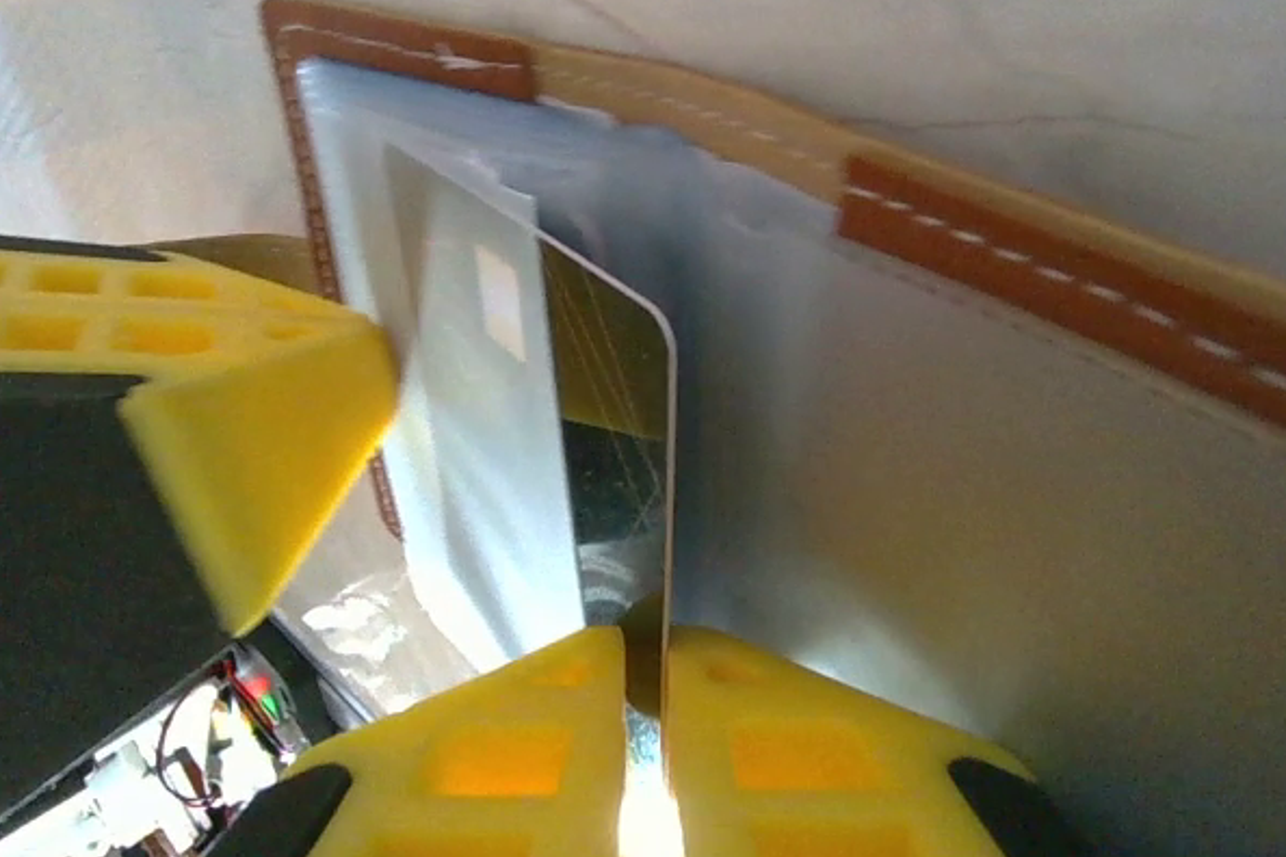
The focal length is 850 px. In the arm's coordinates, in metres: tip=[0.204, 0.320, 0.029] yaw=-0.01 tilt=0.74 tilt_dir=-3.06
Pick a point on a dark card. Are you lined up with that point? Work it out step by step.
Dark card: pixel (611, 468)
Spot straight below the gripper: (725, 599)
Gap right in the picture ~ -0.010 m
Gap up in the picture ~ 0.019 m
Picture right, in the arm's axes = (cos(yaw), sin(yaw)) = (cos(-0.01), sin(-0.01)) = (1.000, -0.010)
Picture up, in the arm's axes = (-sin(yaw), cos(yaw)) = (0.010, 1.000)
Move = gap right * picture right + gap up * picture up = -0.010 * (1.000, -0.010) + 0.019 * (0.010, 1.000) = (-0.010, 0.019) m
Target = tip + move = (0.204, 0.320) + (-0.010, 0.019) = (0.194, 0.339) m
Distance to move = sqrt((-0.010)**2 + 0.019**2) = 0.021 m
Lined up (within 0.02 m)? 0.021 >= 0.02, so no
